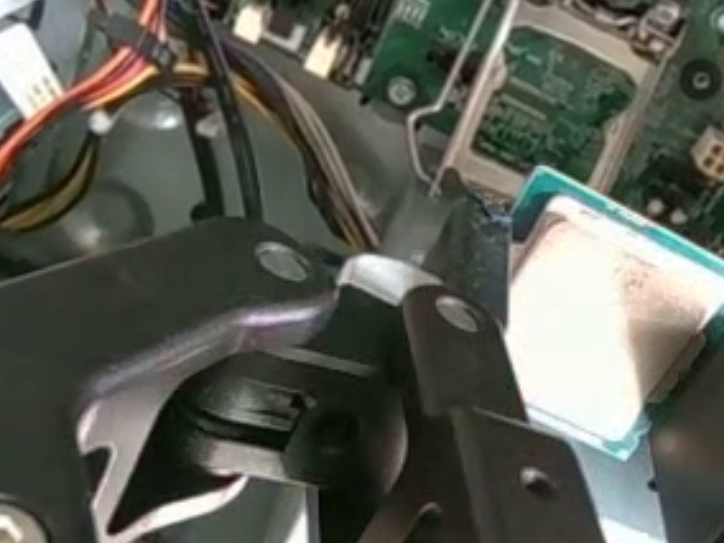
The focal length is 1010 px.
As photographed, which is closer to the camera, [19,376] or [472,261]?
[19,376]

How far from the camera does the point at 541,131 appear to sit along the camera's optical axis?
305 mm

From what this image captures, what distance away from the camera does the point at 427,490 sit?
90 millimetres

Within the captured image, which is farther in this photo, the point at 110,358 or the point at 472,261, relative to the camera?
the point at 472,261

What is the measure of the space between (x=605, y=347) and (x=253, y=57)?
0.183 m

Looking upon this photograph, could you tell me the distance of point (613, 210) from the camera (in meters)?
0.140

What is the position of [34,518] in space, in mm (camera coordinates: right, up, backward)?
(-22, -17, -70)

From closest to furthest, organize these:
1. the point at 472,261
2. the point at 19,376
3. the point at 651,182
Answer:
the point at 19,376 < the point at 472,261 < the point at 651,182

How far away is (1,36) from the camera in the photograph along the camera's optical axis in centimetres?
28.1

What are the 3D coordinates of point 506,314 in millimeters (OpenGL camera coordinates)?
(17, -5, -120)

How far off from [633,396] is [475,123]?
151 millimetres

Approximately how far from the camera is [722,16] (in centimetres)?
27.5

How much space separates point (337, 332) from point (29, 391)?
0.126 feet

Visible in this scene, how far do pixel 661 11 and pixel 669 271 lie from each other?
0.163m

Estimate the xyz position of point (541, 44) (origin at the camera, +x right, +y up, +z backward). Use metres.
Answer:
(0.052, 0.065, -0.294)

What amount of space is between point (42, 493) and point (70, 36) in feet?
0.884

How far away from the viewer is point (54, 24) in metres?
0.318

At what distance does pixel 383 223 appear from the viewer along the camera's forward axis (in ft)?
1.093

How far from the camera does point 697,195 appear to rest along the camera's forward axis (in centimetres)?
30.4

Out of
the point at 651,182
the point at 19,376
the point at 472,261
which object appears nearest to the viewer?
the point at 19,376

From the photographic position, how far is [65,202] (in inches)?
13.23

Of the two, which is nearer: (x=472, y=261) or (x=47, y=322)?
(x=47, y=322)

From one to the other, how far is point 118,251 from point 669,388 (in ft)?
0.280
